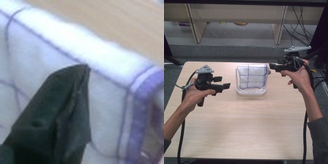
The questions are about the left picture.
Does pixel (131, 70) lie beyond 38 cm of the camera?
nope
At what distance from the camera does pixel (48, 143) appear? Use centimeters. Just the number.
7
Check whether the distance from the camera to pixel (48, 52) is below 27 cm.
yep
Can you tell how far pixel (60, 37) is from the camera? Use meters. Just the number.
0.18
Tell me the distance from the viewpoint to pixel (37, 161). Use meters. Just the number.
0.07
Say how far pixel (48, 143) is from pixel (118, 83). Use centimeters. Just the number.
9
